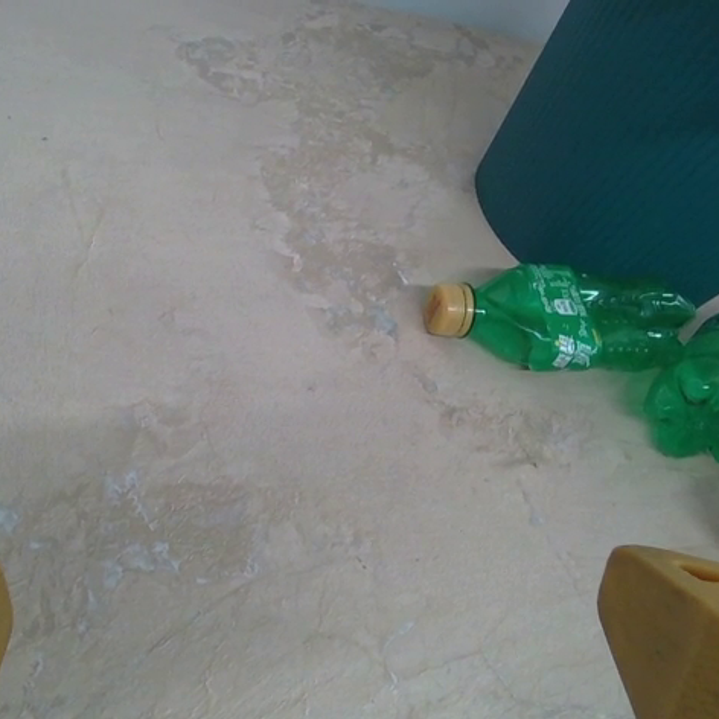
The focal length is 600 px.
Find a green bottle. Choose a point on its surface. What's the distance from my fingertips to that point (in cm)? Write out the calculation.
Where the fingertips would meet: pixel (299, 578), depth ≈ 9.4 cm
Green bottle: pixel (567, 317), depth ≈ 33.9 cm
Forward = object depth - fingertip depth = 33.9 - 9.4 = 24.5 cm
Right of the fingertips ≈ 15.6 cm
Down from the fingertips ≈ -6.0 cm
Straight-line distance = √(forward² + right² + down²) = √(24.5² + 15.6² + (-6.0)²) = 29.7 cm
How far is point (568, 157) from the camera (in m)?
0.366
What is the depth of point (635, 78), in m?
0.317
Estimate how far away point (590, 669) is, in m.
0.263
